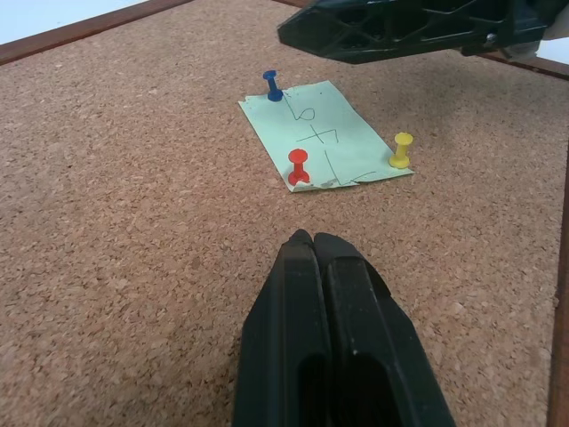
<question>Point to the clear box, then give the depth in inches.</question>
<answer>No clear box in view, so I can't say.</answer>
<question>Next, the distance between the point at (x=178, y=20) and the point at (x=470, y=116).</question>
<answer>7.7 inches</answer>
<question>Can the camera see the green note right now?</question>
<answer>yep</answer>
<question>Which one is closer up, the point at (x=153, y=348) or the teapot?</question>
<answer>I can't find the teapot in this picture.</answer>
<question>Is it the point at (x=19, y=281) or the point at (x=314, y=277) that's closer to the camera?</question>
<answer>the point at (x=314, y=277)</answer>
